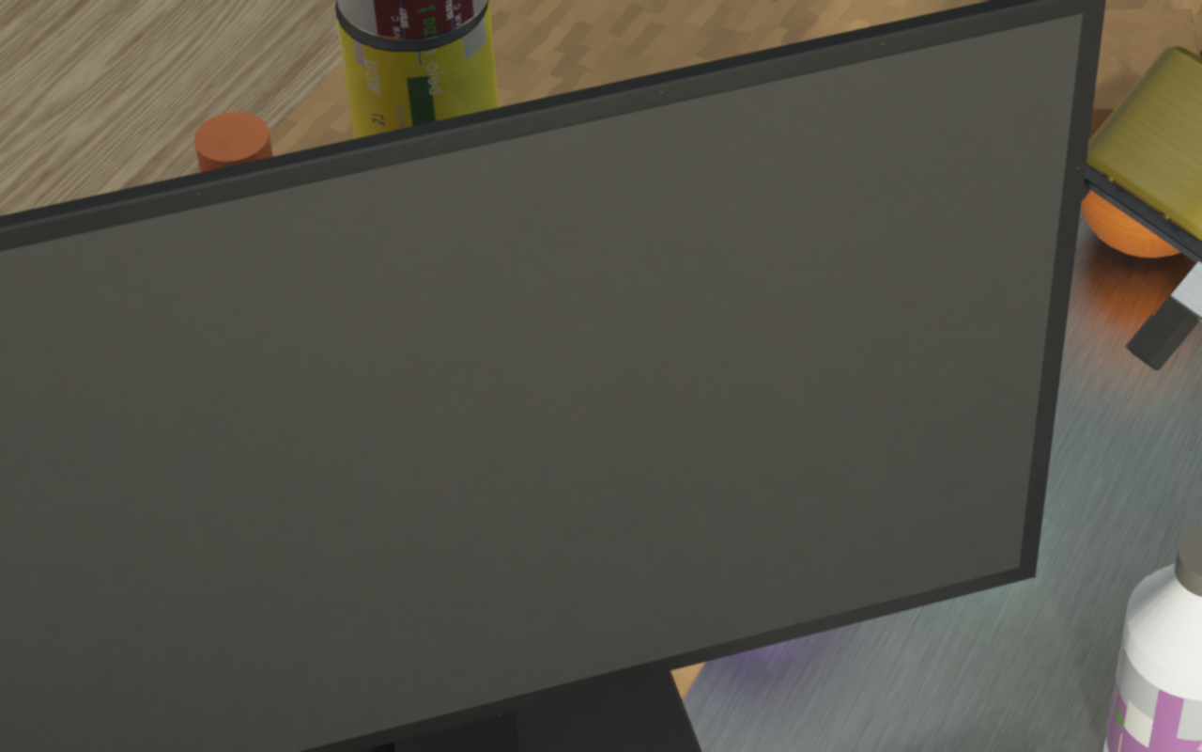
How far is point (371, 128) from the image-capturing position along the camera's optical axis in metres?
1.15

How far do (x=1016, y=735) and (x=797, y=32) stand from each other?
1.719 feet

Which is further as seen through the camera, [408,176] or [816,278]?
[816,278]

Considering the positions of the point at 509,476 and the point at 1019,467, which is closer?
the point at 509,476

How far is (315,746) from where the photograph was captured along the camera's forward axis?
3.678 ft

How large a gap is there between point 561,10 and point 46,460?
71.0 centimetres

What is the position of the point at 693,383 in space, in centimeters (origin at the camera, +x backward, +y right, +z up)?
(-102.8, 3.6, -0.3)

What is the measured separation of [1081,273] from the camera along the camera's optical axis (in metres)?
1.42

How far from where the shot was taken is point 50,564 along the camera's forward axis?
99.7cm

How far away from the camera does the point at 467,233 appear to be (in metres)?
0.94

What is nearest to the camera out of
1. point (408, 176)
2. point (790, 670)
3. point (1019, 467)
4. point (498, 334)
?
point (408, 176)

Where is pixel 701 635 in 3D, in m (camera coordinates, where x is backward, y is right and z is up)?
(-1.143, 0.044, -0.113)

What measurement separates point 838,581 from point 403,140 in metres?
0.34

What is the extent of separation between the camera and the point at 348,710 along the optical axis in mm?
1110

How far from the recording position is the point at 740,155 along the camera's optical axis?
950mm

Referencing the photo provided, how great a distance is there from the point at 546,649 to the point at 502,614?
3.5cm

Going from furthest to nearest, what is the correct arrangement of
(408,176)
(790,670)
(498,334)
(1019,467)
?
(790,670), (1019,467), (498,334), (408,176)

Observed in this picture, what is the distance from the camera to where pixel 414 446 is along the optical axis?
1.01m

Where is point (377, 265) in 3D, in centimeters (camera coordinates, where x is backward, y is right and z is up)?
(-93.8, -8.0, 3.9)

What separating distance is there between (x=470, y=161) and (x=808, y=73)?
124 millimetres

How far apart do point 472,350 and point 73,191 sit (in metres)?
1.99

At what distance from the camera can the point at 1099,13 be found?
3.123 ft
